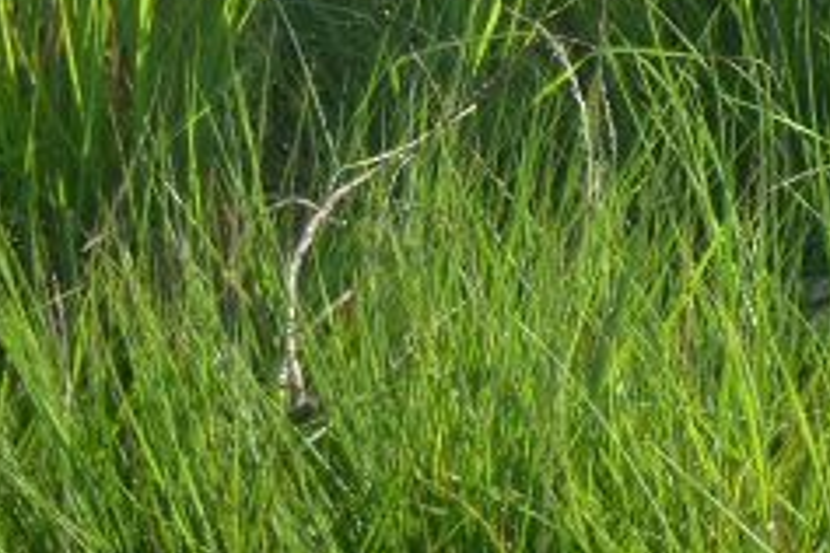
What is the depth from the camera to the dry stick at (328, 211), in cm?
276.9
